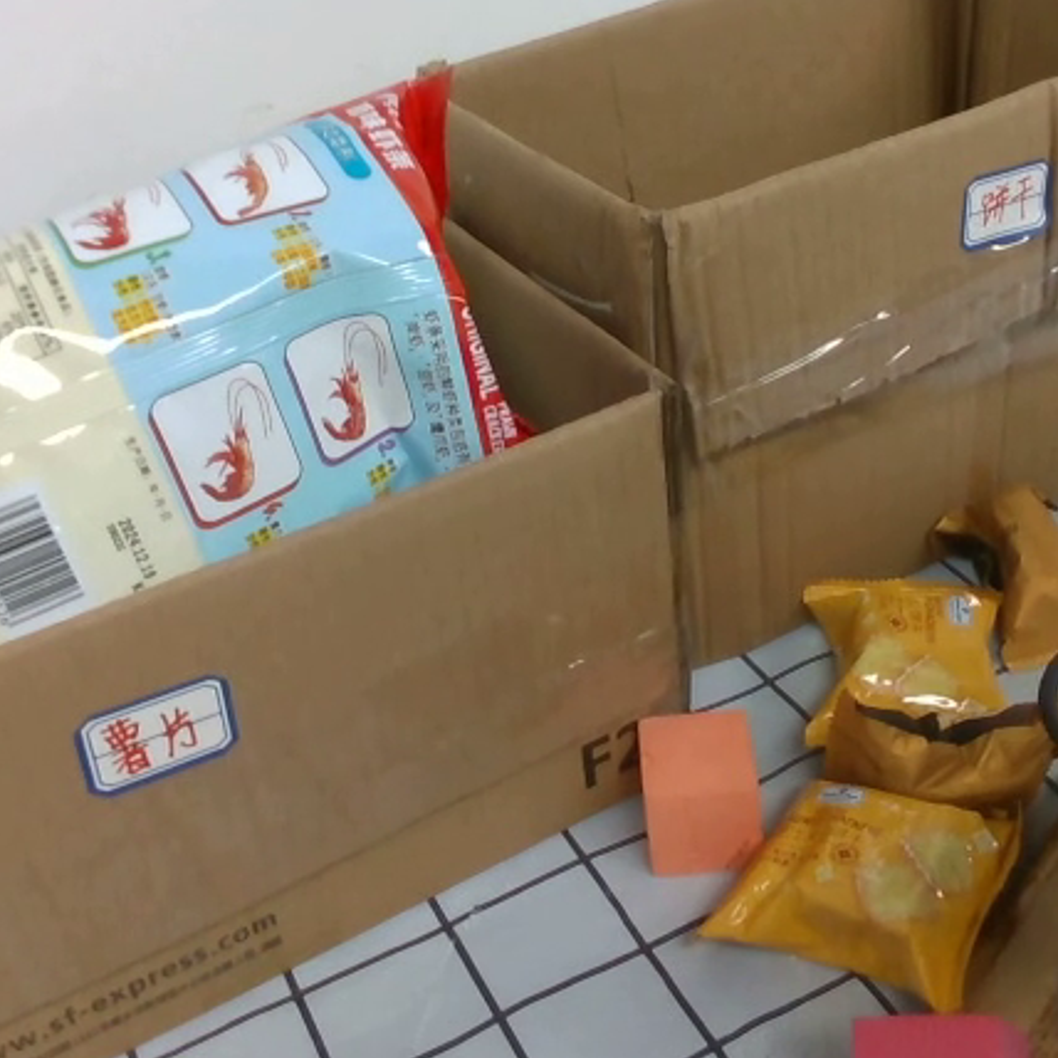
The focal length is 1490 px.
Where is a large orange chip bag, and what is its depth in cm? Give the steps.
Location: (873, 883)
Edge pixels: (765, 845), (984, 914)
Size in the image = √((984 - 765)² + (914 - 845)²) = 230 px
Actual size ≈ 6.9 cm
Distance from the camera = focal length × actual size / size in the image = 1490 × 6.9 / 230 = 44.7 cm
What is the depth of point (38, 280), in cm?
39.3
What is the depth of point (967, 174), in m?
0.487
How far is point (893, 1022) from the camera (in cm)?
37.2
